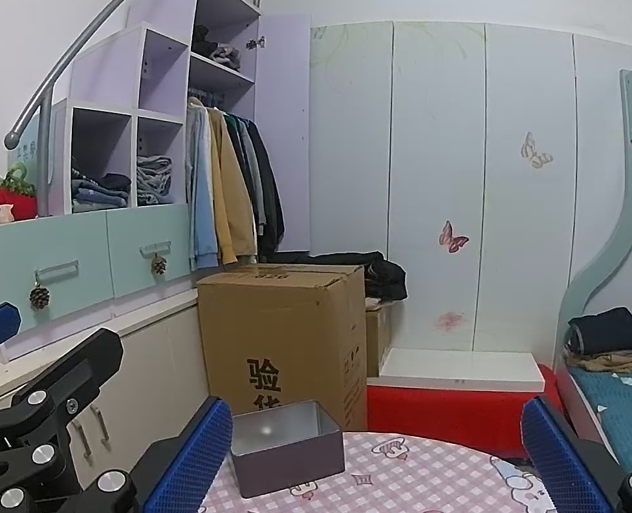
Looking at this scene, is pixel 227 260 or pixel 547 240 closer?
pixel 227 260

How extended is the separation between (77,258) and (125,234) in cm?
18.5

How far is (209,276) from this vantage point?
125.0 centimetres

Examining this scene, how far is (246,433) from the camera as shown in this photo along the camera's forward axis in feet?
1.686

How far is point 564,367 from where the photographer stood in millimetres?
1342

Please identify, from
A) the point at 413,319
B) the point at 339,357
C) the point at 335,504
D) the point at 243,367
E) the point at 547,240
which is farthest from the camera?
the point at 413,319

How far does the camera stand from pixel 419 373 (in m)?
1.457

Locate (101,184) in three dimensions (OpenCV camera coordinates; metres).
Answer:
(-0.603, -0.208, 0.990)

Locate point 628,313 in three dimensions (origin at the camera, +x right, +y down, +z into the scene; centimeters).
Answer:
(123.7, 20.4, 123.0)

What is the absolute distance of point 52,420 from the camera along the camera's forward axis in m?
0.093

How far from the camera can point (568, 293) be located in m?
1.431

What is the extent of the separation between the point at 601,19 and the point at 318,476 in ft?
6.634

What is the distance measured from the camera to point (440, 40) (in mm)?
1499

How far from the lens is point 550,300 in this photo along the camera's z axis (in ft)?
4.866

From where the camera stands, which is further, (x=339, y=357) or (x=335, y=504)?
(x=339, y=357)

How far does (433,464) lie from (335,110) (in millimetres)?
1538

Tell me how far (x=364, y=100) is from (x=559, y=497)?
68.61 inches
